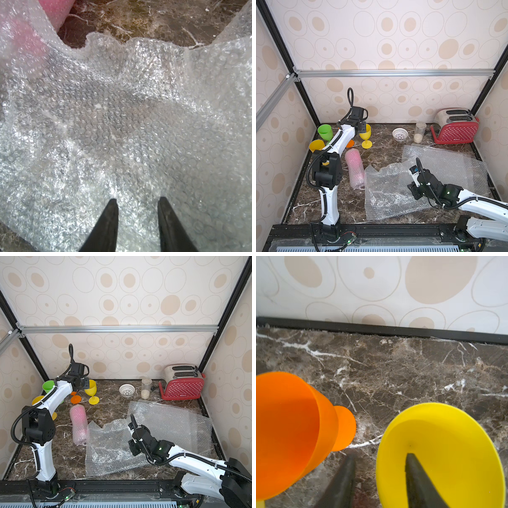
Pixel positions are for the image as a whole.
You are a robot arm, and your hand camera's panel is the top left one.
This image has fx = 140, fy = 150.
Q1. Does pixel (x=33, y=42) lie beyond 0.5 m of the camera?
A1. No.

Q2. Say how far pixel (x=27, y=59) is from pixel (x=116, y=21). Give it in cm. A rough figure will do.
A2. I'd say 17 cm.

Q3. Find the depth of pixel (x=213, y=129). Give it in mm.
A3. I'd estimate 161 mm.

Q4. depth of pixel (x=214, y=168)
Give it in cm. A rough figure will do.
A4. Depth: 16 cm.

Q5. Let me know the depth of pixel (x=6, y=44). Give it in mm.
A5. Estimated at 207 mm.

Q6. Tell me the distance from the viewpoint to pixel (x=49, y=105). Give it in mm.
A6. 243 mm from the camera.

